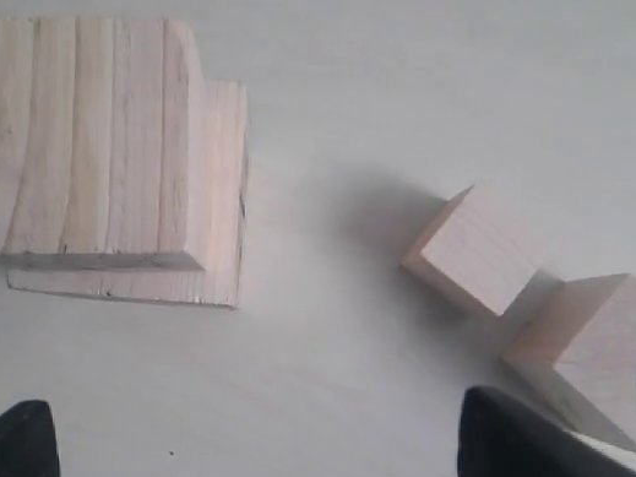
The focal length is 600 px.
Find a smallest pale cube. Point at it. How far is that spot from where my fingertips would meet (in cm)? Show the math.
Where the fingertips would meet: pixel (254, 439), depth ≈ 12.0 cm
Smallest pale cube: pixel (476, 254), depth ≈ 24.6 cm
Forward = object depth - fingertip depth = 24.6 - 12.0 = 12.6 cm
Right of the fingertips ≈ 9.1 cm
Down from the fingertips ≈ -4.0 cm
Straight-line distance = sqrt(forward^2 + right^2 + down^2) = sqrt(12.6^2 + 9.1^2 + (-4.0)^2) = 16.0 cm
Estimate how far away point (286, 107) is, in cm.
29.4
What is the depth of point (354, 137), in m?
0.291
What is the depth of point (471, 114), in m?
0.290
